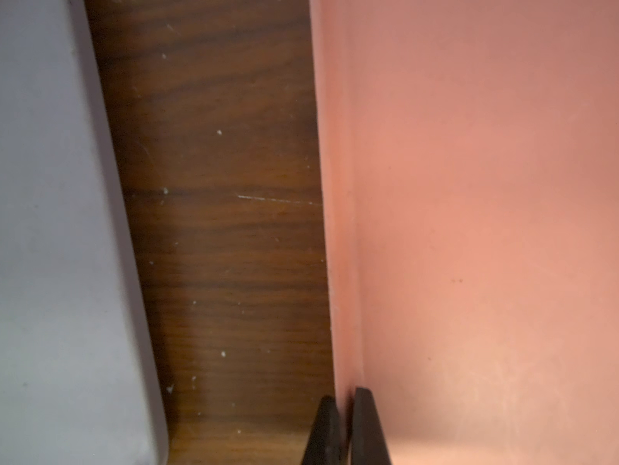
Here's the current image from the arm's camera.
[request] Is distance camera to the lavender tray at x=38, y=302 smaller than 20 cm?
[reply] yes
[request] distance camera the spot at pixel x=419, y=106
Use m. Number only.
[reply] 0.084
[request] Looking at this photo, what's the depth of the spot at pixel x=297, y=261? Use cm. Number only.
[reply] 9.7
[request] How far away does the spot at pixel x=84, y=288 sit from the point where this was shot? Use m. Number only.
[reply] 0.111
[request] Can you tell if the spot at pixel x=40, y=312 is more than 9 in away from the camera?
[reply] no
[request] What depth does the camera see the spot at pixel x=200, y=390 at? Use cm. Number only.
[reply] 10.9
